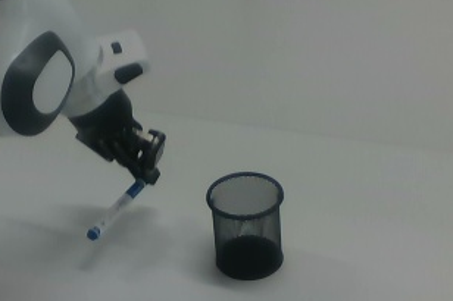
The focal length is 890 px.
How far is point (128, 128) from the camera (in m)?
1.061
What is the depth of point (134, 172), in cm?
115.4
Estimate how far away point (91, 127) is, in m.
1.041
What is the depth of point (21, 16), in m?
0.904
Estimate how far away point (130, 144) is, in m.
1.084
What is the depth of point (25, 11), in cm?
90.5
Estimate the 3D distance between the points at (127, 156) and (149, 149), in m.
0.045
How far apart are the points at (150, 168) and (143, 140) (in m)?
0.051
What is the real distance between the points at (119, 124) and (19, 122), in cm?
18.3
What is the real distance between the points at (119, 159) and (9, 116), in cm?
27.0
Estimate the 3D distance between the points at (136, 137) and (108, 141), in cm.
5.1
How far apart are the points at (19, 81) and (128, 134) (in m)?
0.217
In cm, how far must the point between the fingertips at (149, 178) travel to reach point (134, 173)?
2.5
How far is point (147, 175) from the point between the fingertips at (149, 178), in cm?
2.5
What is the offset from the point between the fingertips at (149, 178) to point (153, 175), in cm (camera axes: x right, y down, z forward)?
0.5, -0.4, -2.7
